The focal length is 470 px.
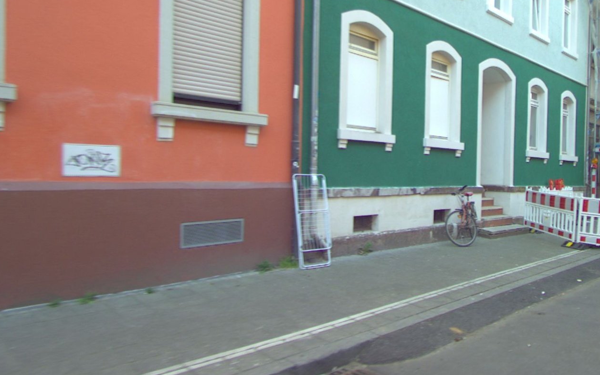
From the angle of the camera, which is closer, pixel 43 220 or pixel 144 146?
pixel 43 220

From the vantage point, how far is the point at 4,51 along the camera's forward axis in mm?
4626

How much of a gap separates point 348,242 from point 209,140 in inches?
112

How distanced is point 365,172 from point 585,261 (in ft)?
13.5

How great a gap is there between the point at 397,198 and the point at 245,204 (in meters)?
3.31

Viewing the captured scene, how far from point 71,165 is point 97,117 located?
21.8 inches

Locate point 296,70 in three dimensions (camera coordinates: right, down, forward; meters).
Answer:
(-0.04, -1.59, 6.72)

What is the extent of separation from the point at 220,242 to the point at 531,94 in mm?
9674

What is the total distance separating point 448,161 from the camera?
9.53 meters

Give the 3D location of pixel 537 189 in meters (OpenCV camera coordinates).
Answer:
(5.76, 0.05, 11.02)

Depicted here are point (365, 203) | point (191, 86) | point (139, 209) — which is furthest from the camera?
point (365, 203)

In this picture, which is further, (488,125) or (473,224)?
(488,125)

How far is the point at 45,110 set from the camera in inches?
193

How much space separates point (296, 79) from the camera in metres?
6.75

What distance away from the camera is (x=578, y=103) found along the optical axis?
14.3 metres

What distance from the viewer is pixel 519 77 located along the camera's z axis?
37.9 ft

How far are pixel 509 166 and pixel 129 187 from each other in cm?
942

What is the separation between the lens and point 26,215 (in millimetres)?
4706

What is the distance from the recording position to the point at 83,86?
16.8ft

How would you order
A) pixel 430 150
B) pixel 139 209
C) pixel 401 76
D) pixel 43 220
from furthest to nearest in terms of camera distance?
pixel 430 150, pixel 401 76, pixel 139 209, pixel 43 220

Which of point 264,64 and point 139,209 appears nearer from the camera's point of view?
point 139,209

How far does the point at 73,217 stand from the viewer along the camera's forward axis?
496 cm

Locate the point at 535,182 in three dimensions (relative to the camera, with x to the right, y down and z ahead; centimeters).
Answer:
(635, -12, 1228)
